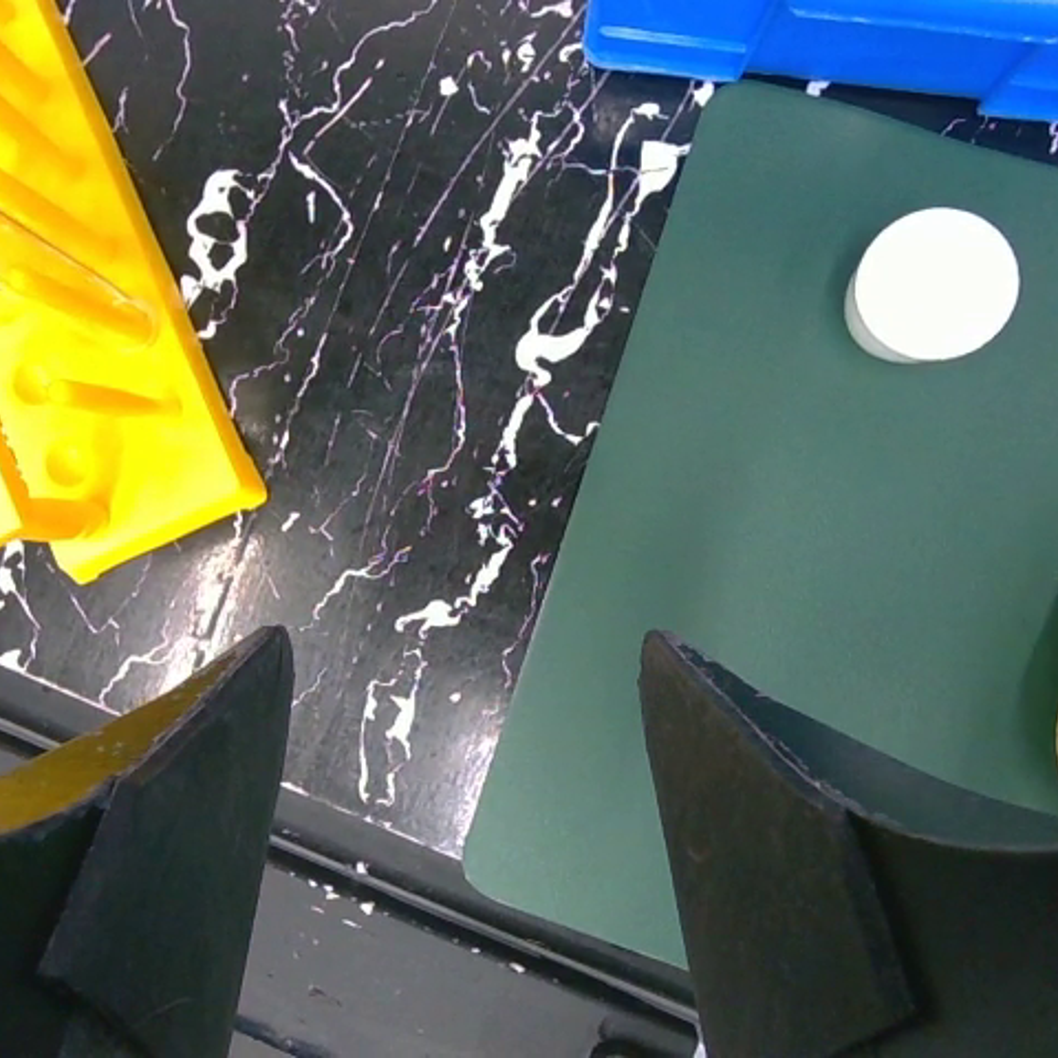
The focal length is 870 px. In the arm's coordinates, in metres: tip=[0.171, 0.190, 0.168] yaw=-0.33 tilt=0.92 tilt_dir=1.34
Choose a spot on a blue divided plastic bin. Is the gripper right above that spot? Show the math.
Blue divided plastic bin: at (1054, 60)
Spot straight below the gripper: (524, 611)
Gap right in the picture ≈ 0.166 m
Gap up in the picture ≈ 0.169 m
Picture right, in the arm's axes = (cos(yaw), sin(yaw)) = (cos(-0.33), sin(-0.33)) = (0.946, -0.324)
Picture up, in the arm's axes = (-sin(yaw), cos(yaw)) = (0.324, 0.946)
Move = gap right × picture right + gap up × picture up = 0.166 × (0.946, -0.324) + 0.169 × (0.324, 0.946) = (0.212, 0.106) m
Target = tip + move = (0.171, 0.190) + (0.212, 0.106) = (0.383, 0.296) m
Length of the move = √(0.212² + 0.106²) = 0.237 m
Lined up (within 0.02 m)? 0.237 ≥ 0.02, so no
